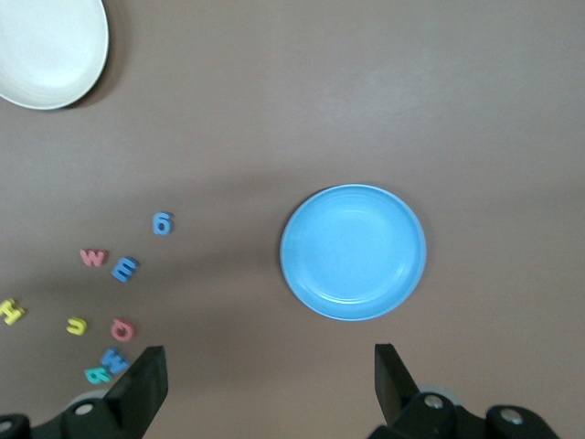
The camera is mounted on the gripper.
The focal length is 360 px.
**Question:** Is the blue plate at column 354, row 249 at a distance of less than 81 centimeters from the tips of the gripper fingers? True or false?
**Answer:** true

